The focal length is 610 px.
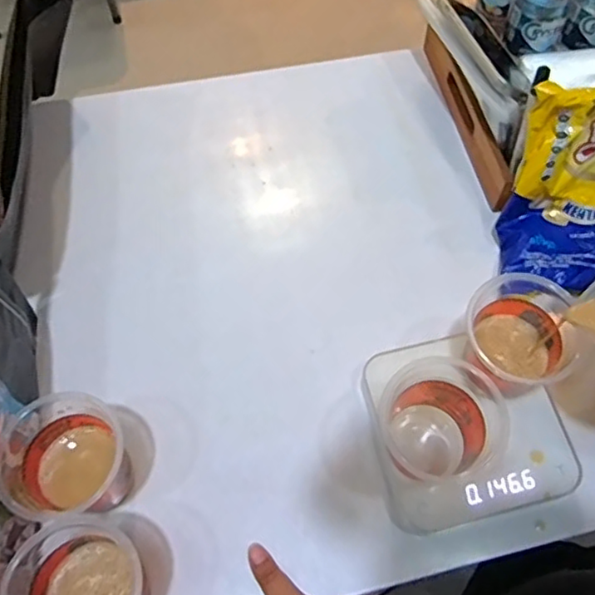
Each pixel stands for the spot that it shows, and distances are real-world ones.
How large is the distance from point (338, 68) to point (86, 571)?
0.619 metres

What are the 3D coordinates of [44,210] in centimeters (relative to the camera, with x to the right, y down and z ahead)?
(-27.2, -9.4, 66.8)

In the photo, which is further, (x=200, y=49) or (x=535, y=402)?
(x=200, y=49)

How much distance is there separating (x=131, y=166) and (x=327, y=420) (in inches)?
14.30

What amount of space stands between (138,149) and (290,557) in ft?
1.533

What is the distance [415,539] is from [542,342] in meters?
0.201

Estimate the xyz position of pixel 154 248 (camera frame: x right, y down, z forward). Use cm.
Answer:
(-15.1, -5.2, 65.0)

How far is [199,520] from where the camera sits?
1.738ft

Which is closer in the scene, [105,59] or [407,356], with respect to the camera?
[407,356]

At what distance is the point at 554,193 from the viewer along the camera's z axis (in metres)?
0.608

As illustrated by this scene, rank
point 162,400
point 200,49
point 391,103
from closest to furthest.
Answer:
point 162,400, point 391,103, point 200,49

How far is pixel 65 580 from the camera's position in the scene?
45.9 centimetres

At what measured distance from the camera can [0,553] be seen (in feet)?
1.511

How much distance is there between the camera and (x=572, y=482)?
0.507 metres

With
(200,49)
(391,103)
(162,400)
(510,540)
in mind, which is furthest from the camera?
(200,49)

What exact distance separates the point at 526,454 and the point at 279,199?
1.176 ft

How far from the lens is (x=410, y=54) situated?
2.535 feet

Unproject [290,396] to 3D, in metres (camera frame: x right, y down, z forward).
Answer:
(-0.006, 0.093, 0.576)

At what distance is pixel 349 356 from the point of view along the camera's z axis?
593 millimetres

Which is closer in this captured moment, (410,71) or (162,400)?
(162,400)

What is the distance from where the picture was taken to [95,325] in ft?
1.996

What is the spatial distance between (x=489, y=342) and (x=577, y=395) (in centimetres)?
13.1

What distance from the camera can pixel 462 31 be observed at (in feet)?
1.984
